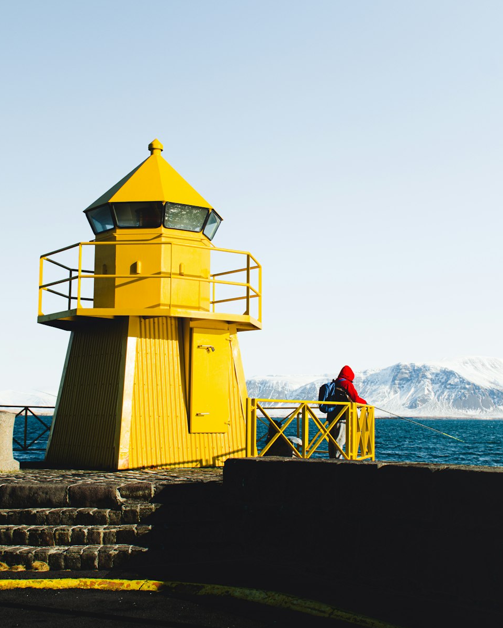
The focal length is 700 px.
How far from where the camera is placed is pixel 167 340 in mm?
13667

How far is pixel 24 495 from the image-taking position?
9.63 metres

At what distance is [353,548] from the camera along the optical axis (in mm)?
7696

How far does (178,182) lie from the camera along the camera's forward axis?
1442 cm

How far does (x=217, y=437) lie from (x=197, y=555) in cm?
511

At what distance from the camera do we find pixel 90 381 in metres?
13.8

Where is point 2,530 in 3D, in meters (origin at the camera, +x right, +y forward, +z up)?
(-3.20, 9.03, -2.79)

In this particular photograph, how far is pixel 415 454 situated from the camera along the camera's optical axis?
56973 mm

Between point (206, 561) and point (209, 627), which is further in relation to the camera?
point (206, 561)

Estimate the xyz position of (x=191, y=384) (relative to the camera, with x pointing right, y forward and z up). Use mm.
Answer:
(-1161, 13612, -1373)

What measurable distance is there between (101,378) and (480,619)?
350 inches

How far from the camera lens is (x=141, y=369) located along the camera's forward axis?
1319 centimetres

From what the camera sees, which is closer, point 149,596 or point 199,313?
point 149,596

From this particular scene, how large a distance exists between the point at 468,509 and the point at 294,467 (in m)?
2.27

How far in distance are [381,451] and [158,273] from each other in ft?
162

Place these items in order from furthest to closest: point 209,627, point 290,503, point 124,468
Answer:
point 124,468, point 290,503, point 209,627

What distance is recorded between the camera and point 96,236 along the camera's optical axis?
47.5 feet

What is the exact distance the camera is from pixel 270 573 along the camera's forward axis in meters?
7.98

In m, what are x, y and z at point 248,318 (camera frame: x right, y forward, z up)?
(-0.06, 13.84, -0.10)

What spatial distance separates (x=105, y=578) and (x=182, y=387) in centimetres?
590

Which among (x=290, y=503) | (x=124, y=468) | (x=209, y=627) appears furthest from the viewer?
(x=124, y=468)

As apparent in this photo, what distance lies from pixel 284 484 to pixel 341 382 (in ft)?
17.3

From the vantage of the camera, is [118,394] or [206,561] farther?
[118,394]
